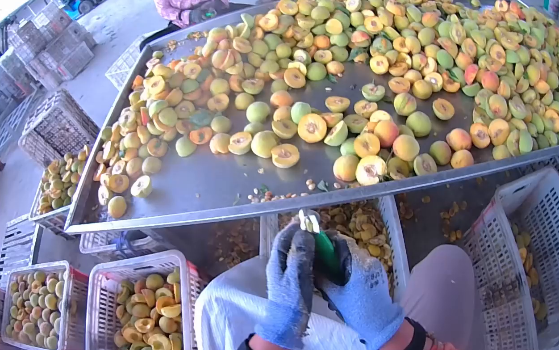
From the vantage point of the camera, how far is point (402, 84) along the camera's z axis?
67.6 cm

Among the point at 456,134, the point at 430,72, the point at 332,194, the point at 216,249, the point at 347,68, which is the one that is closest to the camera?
the point at 332,194

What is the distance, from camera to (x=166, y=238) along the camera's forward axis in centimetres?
91.9

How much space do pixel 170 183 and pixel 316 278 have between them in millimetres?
536

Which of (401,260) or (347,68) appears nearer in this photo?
(401,260)

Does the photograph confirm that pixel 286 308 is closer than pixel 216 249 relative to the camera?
Yes

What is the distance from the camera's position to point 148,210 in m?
0.663

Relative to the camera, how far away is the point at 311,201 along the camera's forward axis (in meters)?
0.520

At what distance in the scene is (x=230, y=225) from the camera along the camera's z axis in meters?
1.018

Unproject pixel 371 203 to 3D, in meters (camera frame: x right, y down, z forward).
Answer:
(0.293, 0.088, 0.828)

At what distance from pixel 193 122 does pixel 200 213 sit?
309mm

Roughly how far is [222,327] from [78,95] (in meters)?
3.145

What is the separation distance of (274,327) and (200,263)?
741mm

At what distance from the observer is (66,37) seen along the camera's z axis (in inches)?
110.98

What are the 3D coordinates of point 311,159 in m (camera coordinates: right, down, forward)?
(0.074, -0.036, 0.642)

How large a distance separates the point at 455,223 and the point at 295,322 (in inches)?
34.58

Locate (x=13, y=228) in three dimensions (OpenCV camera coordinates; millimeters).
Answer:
(-1791, 361, 1174)

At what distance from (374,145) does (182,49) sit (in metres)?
1.085

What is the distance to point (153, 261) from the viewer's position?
69.2 centimetres

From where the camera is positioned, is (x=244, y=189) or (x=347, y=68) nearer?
(x=244, y=189)

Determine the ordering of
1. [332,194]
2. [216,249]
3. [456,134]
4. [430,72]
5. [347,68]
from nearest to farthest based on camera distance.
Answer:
[332,194] < [456,134] < [430,72] < [347,68] < [216,249]

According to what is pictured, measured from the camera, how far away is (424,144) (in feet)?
2.015

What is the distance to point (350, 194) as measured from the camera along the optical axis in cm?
51.1
